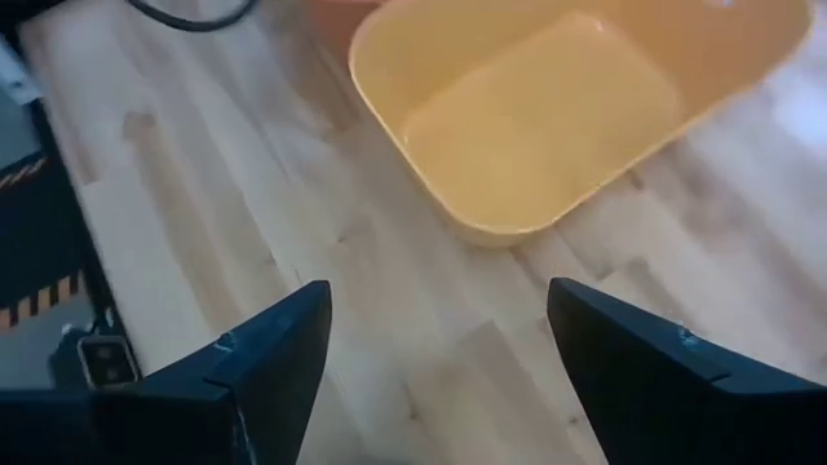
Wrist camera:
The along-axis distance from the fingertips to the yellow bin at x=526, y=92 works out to 31.1 cm.
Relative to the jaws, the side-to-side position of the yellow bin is 9.6 cm right.
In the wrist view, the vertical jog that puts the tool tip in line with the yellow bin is 3.9 cm up.
